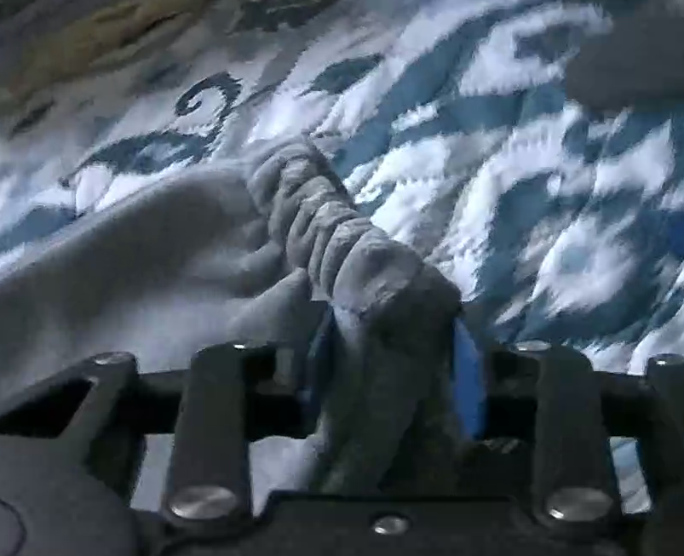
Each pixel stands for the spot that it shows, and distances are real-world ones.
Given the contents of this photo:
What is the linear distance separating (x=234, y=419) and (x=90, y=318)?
14.0 cm

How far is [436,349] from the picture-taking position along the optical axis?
0.489ft

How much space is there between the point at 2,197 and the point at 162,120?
10.3cm

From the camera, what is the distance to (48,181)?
31.2 cm

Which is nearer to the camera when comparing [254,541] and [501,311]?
[254,541]

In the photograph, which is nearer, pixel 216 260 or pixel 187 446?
pixel 187 446

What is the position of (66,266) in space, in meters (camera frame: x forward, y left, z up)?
(0.203, 0.094, 0.001)

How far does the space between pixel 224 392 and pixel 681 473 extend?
6.3cm

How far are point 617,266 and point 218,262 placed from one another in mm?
133

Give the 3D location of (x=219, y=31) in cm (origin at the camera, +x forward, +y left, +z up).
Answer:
(35.6, 7.6, 14.5)

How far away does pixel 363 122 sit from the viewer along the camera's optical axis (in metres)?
0.277

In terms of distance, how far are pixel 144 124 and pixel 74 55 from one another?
0.326 feet

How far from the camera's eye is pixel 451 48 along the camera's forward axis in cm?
29.3

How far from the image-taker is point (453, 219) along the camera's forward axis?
0.233 meters

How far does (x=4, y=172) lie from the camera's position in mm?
328

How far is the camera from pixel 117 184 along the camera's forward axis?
29.6cm

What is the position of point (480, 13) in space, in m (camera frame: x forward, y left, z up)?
(0.305, -0.072, 0.137)

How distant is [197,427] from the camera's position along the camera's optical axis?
0.081 metres

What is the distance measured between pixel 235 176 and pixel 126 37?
0.777ft

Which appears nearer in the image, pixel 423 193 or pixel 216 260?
pixel 216 260

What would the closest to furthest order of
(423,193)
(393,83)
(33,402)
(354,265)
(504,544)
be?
(504,544) → (33,402) → (354,265) → (423,193) → (393,83)

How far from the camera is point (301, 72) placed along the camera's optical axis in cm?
31.1

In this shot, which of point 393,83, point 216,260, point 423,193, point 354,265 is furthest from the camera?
point 393,83
